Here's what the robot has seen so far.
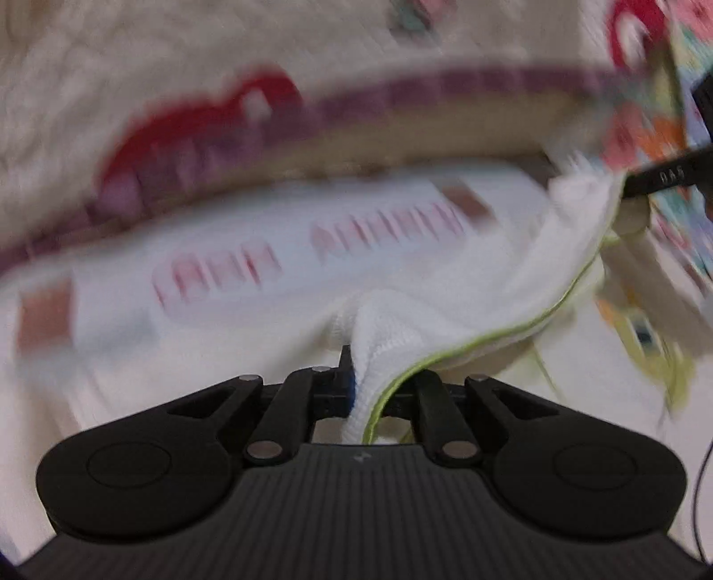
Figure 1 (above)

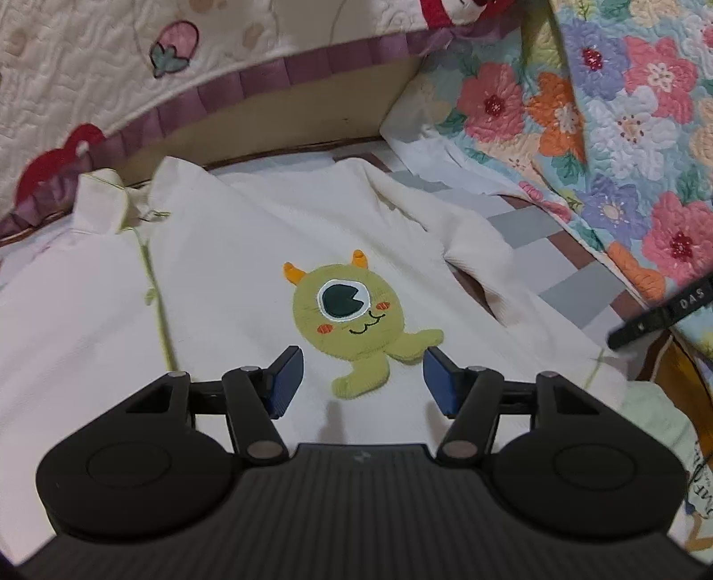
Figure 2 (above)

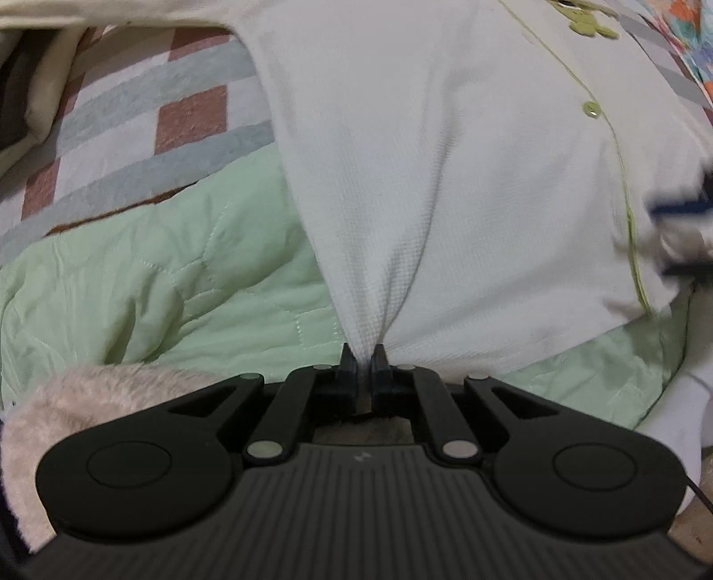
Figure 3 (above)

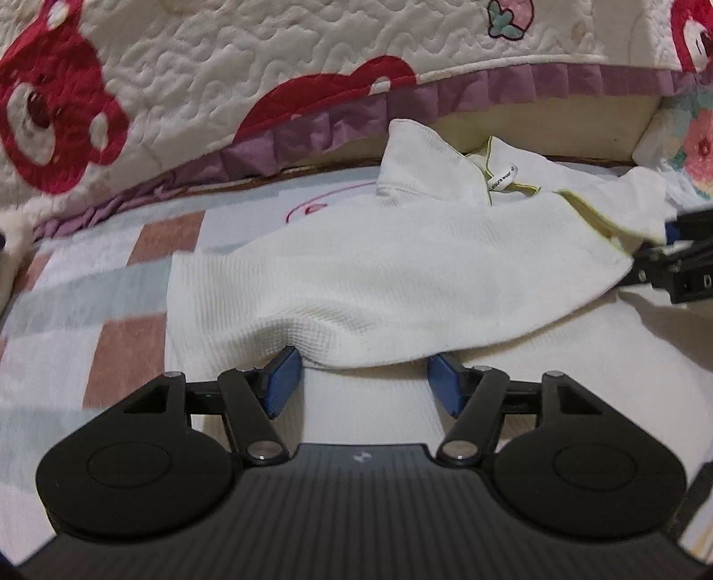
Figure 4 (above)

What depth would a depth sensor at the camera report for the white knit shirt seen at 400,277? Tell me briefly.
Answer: 17.9 cm, roughly.
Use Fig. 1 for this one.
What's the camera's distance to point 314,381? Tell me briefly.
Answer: Roughly 10.3 cm from the viewpoint.
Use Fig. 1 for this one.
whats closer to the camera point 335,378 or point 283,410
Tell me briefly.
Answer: That's point 283,410.
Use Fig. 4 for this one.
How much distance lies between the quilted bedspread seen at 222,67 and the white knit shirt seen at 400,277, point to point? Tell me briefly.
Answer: It's about 25.7 cm.
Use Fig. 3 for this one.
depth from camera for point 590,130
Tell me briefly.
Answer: Around 21.5 cm.
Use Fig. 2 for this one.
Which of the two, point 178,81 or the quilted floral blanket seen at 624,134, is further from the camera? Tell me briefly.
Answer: The quilted floral blanket seen at 624,134 is further away.
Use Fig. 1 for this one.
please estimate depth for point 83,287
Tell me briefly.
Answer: Looks like 17.2 cm.
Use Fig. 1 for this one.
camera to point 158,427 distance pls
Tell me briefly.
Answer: The camera is 6.2 cm from point 158,427.
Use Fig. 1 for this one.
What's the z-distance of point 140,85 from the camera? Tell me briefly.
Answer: Point 140,85 sits about 16.5 cm away.
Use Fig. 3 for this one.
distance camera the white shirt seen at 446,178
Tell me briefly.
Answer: Looks like 20.1 cm.
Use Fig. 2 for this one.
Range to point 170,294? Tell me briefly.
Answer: 29.1 cm or so.
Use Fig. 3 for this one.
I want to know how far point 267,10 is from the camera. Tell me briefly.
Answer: The camera is 25.6 cm from point 267,10.
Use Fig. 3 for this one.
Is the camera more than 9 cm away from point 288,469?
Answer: Nope.
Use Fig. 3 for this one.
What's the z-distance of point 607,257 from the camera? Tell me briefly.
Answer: About 19.7 cm from the camera.
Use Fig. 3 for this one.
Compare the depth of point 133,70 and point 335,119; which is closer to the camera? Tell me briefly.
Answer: It's point 335,119.
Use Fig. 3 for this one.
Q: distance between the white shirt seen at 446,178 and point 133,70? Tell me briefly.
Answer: My estimate is 34.9 cm.
